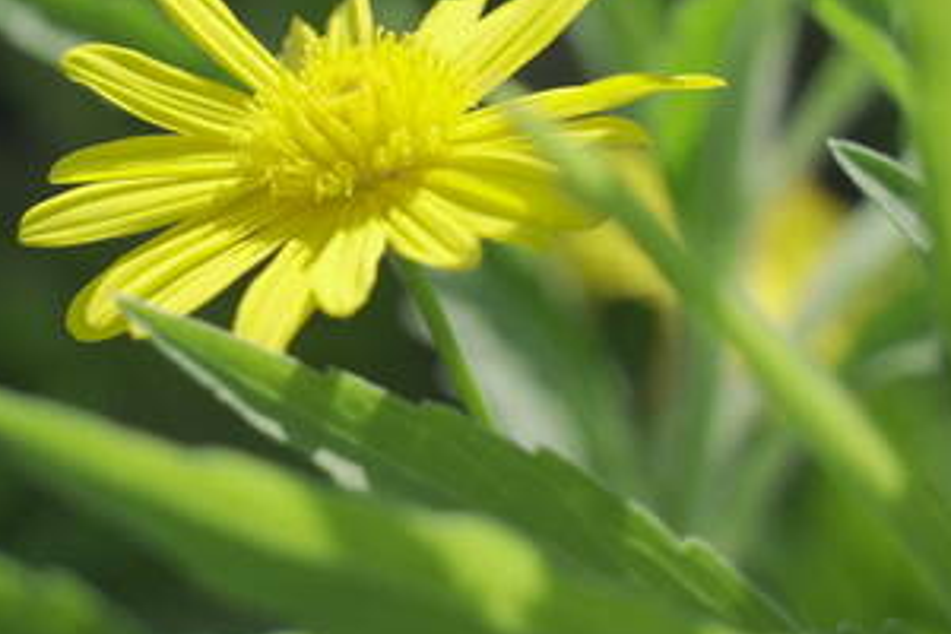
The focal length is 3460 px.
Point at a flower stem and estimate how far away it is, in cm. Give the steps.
Pixel: (445, 340)
Edge pixels: (397, 258), (492, 429)
Apparent size = √((492 - 397)² + (429 - 258)²) = 196 px
Actual size ≈ 1.3 cm
Depth = focal length × actual size / apparent size = 3460 × 1.3 / 196 = 22.9 cm
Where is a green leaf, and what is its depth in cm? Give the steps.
Pixel: (458, 467)
Edge pixels: (128, 309), (787, 619)
Apparent size = √((787 - 128)² + (619 - 309)²) = 728 px
Actual size ≈ 4.5 cm
Depth = focal length × actual size / apparent size = 3460 × 4.5 / 728 = 21.4 cm
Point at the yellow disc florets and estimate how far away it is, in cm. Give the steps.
Pixel: (353, 118)
Edge pixels: (245, 160), (461, 74)
Apparent size = √((461 - 245)² + (160 - 74)²) = 232 px
Actual size ≈ 1.6 cm
Depth = focal length × actual size / apparent size = 3460 × 1.6 / 232 = 23.9 cm
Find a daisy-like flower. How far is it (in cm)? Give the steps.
Pixel: (324, 150)
Edge pixels: (20, 232), (718, 80)
Apparent size = √((718 - 20)² + (232 - 80)²) = 714 px
Actual size ≈ 5.0 cm
Depth = focal length × actual size / apparent size = 3460 × 5.0 / 714 = 24.2 cm
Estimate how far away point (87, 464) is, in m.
0.18
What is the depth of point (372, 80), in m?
0.25
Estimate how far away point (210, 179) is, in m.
0.24
